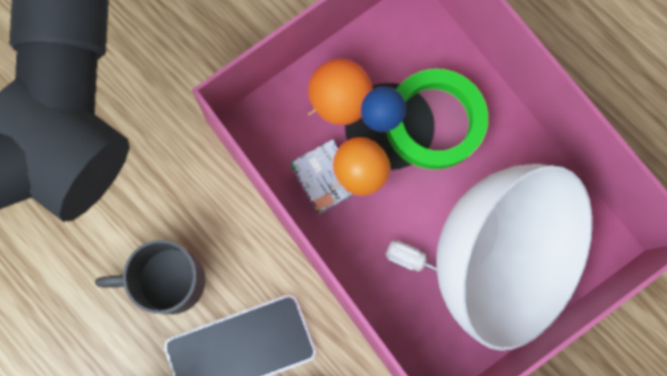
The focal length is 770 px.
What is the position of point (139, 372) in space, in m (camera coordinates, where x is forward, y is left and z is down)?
(0.810, 0.208, 0.198)

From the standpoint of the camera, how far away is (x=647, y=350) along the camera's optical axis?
33.07 inches

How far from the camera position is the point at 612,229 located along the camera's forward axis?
0.857 meters

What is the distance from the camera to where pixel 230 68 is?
752 mm

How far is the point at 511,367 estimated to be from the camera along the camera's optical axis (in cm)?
76.0

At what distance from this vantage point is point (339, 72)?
2.628 ft

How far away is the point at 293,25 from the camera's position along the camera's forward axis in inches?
30.17

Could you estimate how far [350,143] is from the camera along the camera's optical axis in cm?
78.8

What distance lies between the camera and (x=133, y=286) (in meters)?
0.777

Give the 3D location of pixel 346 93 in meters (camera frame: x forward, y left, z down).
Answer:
(0.798, -0.012, -0.098)

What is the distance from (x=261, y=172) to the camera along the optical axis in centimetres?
85.1

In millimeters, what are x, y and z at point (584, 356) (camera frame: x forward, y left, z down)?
(836, -260, 177)

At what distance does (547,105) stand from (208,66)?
37.2cm
